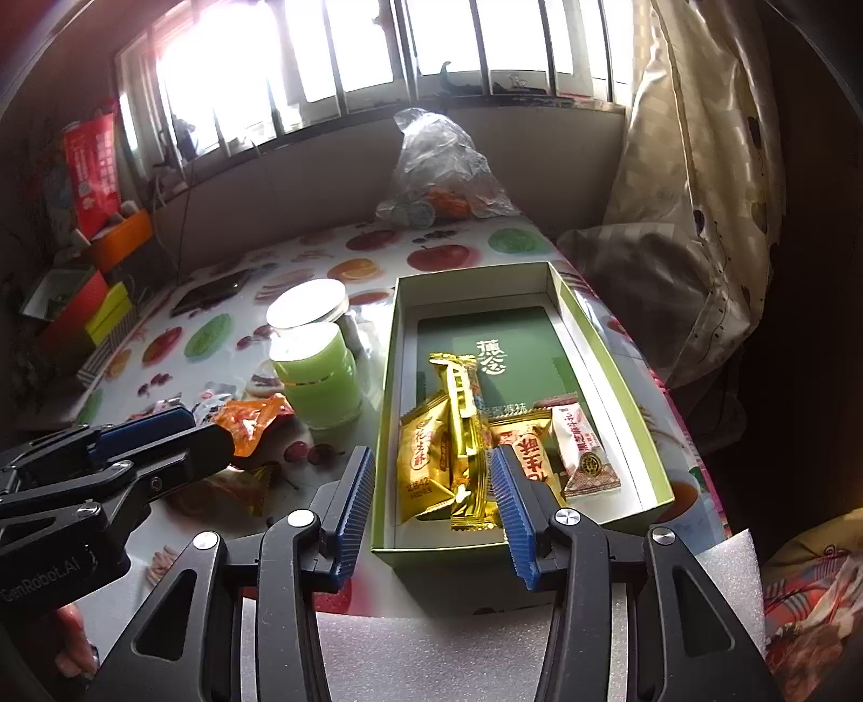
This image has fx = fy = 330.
Which one is more distant from the lens: the green jar seen at (313, 362) or the green box seen at (522, 305)? Reply in plain English.
Answer:
The green box, by depth.
What depth does the camera see the plastic bag seen at (442, 179) at? Report lengths in inches. Reply in plain English.
Answer:
It's 17.5 inches away.
